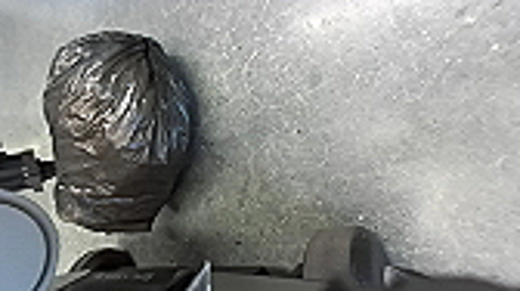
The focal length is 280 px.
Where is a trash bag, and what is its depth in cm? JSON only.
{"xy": [116, 131], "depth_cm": 40.0}
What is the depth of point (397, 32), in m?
0.34
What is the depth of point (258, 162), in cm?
45.7
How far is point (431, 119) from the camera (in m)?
0.33
